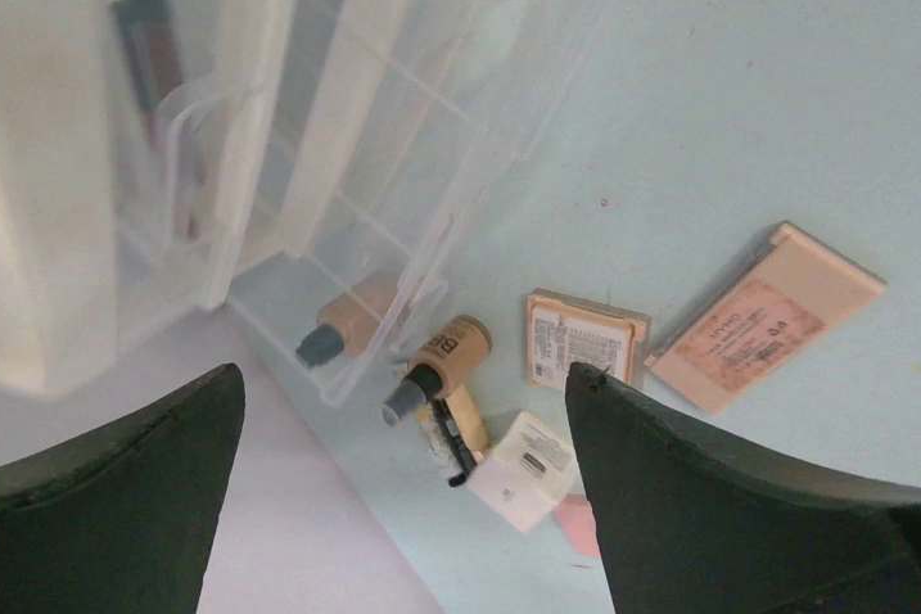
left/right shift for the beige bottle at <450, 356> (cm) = right 3
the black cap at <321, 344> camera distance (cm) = 37
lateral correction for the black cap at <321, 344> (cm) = left 6
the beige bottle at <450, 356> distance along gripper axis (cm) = 12
